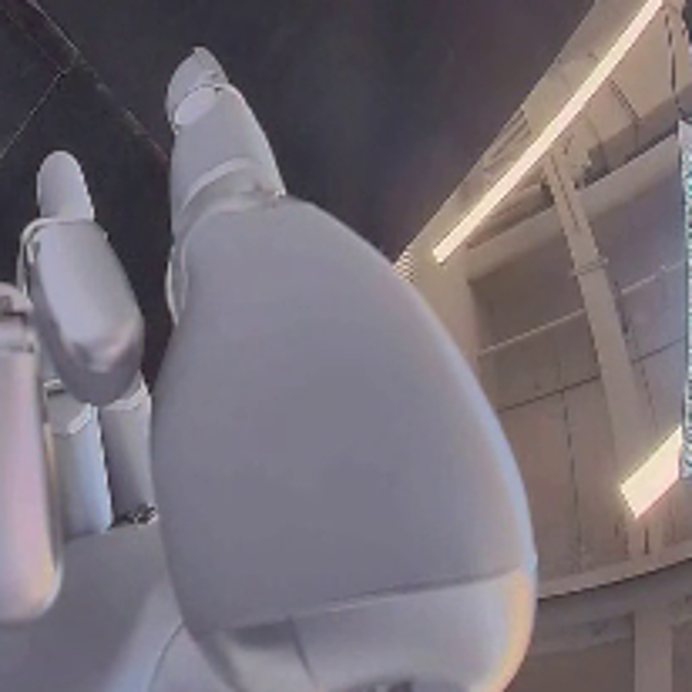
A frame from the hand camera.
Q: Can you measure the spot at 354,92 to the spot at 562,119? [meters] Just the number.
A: 1.738
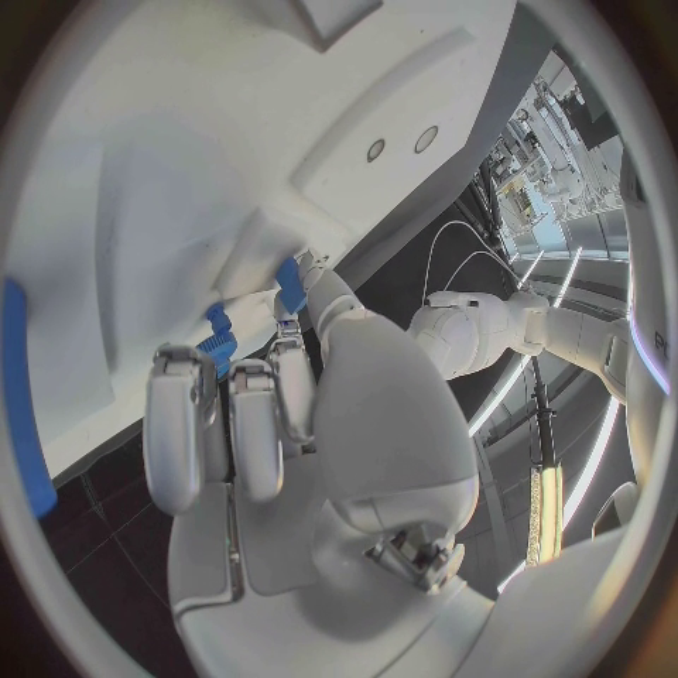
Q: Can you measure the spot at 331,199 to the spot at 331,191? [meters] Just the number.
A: 0.008
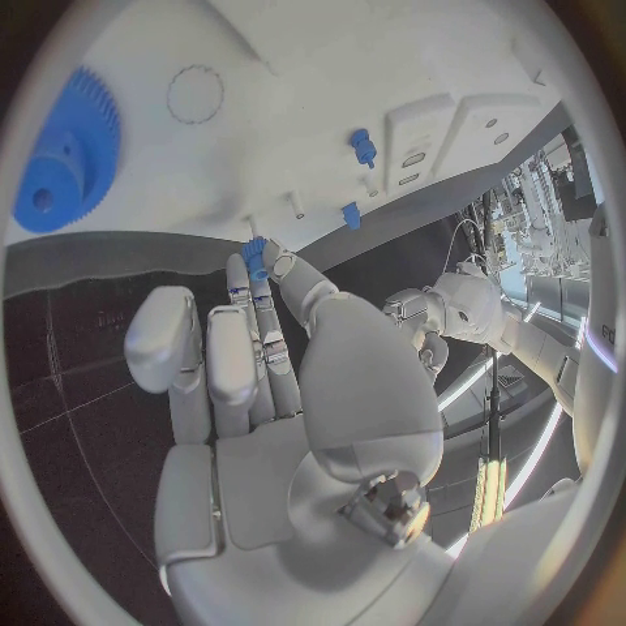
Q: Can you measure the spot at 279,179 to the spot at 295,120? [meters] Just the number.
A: 0.046
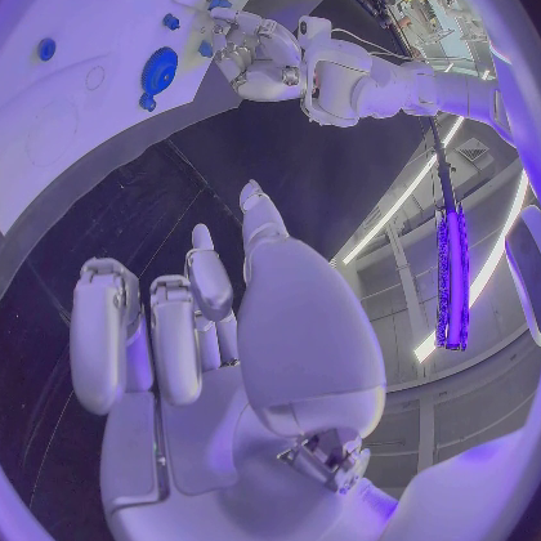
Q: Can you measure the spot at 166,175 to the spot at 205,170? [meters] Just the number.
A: 0.249
